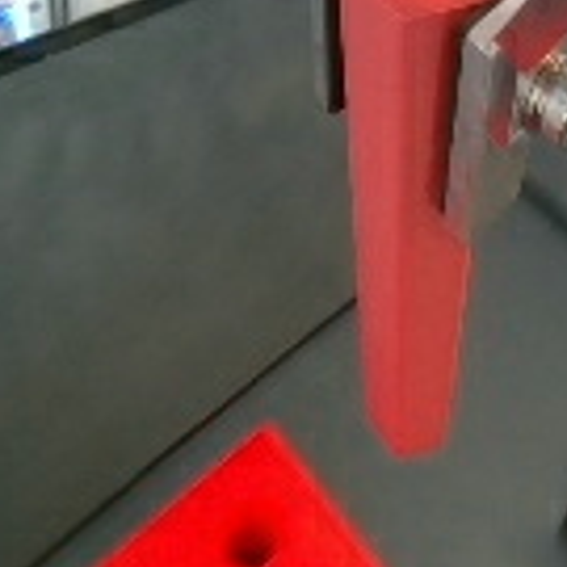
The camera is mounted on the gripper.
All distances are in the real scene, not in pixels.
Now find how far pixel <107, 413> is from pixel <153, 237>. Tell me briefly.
Around 9.2 centimetres, point to point.

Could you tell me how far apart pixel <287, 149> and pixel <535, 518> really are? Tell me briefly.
Approximately 27.4 centimetres.

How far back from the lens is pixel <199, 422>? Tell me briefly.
Maybe 47.1 centimetres.

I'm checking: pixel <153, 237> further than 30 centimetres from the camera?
Yep.

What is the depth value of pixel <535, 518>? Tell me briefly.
It's roughly 43.8 centimetres from the lens.

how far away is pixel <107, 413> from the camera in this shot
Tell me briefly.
Maybe 44.0 centimetres.

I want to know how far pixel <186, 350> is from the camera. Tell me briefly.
Around 46.8 centimetres.

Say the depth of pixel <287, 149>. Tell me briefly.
Approximately 51.4 centimetres.

